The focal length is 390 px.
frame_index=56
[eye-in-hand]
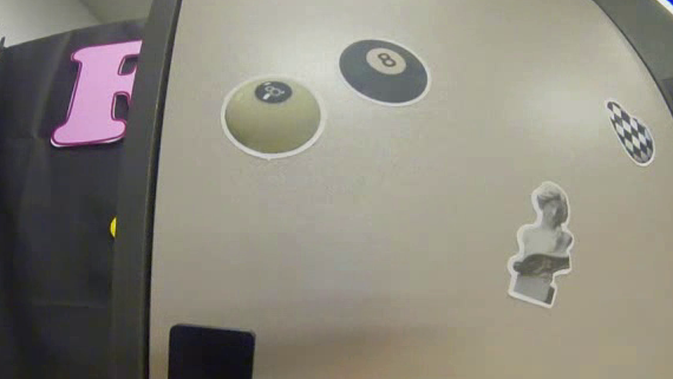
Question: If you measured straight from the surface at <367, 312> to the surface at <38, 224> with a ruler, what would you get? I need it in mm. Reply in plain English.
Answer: The surface at <367, 312> and the surface at <38, 224> are 762 millimeters apart.

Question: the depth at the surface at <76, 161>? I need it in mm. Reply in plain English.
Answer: The depth at the surface at <76, 161> is 672 millimeters.

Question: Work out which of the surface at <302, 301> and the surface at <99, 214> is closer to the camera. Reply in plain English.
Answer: The surface at <302, 301> and the surface at <99, 214> differ in depth, and the closer of them is the surface at <302, 301>.

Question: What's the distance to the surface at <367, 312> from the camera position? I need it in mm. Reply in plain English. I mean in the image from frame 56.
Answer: In camera coordinates, the surface at <367, 312> has a depth of 150 millimeters.

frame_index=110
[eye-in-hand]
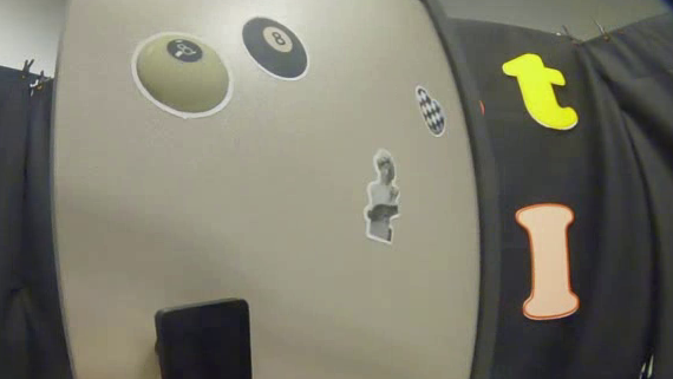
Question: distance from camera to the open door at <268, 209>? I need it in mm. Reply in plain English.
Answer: The distance between the camera and the open door at <268, 209> comes out to 155 millimeters.

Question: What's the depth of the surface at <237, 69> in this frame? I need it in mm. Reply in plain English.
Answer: The camera is separated from the surface at <237, 69> by 159 millimeters.

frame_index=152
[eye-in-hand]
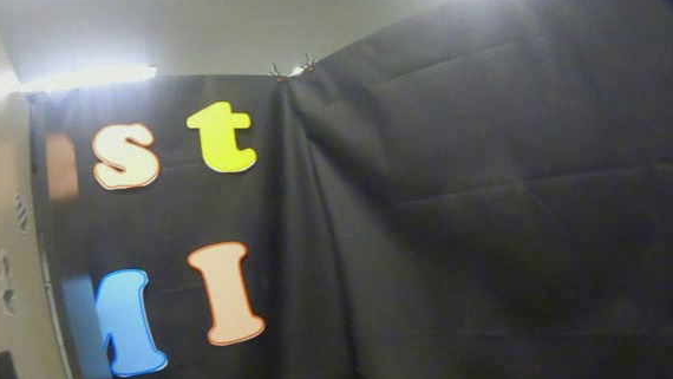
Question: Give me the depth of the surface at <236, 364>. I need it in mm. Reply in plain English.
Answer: The depth at the surface at <236, 364> is 920 millimeters.

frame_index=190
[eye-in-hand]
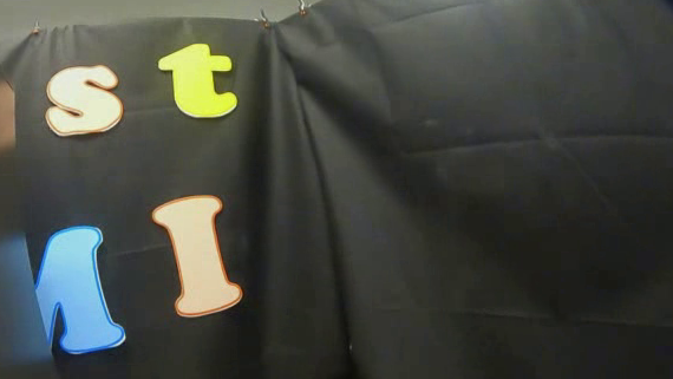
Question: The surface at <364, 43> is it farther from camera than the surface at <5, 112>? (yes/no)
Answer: Yes

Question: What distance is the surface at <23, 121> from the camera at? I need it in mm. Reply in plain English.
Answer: From where the picture was taken, the surface at <23, 121> is about 646 millimeters away.

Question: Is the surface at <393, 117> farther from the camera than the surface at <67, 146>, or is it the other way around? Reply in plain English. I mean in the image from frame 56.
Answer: Comparing the surface at <393, 117> with the surface at <67, 146>, the object at greater depth is the surface at <67, 146>.

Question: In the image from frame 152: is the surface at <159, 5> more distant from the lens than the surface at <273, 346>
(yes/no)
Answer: Yes

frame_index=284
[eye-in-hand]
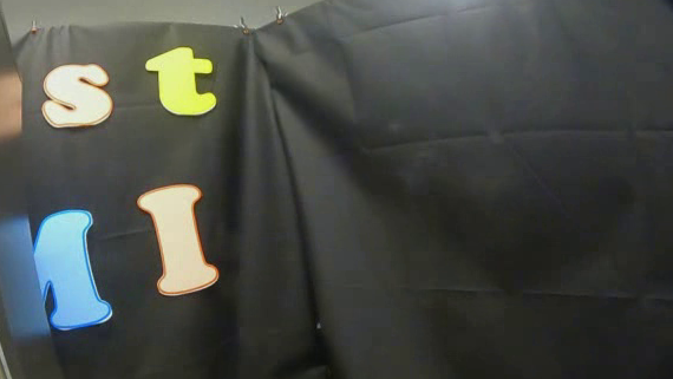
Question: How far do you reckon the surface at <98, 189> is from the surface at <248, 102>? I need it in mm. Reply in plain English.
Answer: A straight line from the surface at <98, 189> to the surface at <248, 102> would be 542 millimeters long.

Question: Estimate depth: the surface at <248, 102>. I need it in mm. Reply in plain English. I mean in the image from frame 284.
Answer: Measured from the camera, the surface at <248, 102> is 1127 millimeters away.

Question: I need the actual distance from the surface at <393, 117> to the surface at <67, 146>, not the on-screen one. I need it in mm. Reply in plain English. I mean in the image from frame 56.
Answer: Measured point to point, the surface at <393, 117> and the surface at <67, 146> are 780 millimeters apart.

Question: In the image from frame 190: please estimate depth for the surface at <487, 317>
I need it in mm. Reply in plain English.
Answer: In camera coordinates, the surface at <487, 317> has a depth of 689 millimeters.

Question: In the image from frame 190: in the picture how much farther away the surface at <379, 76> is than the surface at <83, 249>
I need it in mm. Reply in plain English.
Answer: The extra depth of the surface at <379, 76> over the surface at <83, 249> is 224 millimeters.

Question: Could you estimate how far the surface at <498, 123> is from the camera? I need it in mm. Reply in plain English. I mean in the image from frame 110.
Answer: Looking through the camera, the surface at <498, 123> is about 990 millimeters away.

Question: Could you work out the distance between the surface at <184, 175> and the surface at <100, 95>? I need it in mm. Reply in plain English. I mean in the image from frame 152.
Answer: The actual distance between the surface at <184, 175> and the surface at <100, 95> is close to 406 millimeters.

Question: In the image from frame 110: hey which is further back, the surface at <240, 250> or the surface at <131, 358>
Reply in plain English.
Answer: Of the surface at <240, 250> and the surface at <131, 358>, the more remote from the camera is the surface at <240, 250>.

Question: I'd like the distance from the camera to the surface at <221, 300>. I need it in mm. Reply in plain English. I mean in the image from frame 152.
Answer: Relative to the camera, the surface at <221, 300> sits at a depth of 961 millimeters.

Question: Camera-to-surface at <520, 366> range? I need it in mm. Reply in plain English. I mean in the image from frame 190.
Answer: The surface at <520, 366> lies at roughly 624 millimeters from the camera.

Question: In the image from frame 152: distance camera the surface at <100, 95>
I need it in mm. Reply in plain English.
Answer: The z-distance from the camera to the surface at <100, 95> is 980 millimeters.

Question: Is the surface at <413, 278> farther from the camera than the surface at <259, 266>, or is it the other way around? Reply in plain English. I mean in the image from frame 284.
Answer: Of the surface at <413, 278> and the surface at <259, 266>, the one sitting further away is the surface at <259, 266>.

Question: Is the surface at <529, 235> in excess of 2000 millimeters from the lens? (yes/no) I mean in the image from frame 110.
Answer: No

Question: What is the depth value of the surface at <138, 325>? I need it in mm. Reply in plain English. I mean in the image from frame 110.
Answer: The surface at <138, 325> sits 100 millimeters from the camera.

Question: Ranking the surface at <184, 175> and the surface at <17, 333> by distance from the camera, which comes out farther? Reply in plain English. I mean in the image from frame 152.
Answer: Of the surface at <184, 175> and the surface at <17, 333>, the one sitting further away is the surface at <184, 175>.

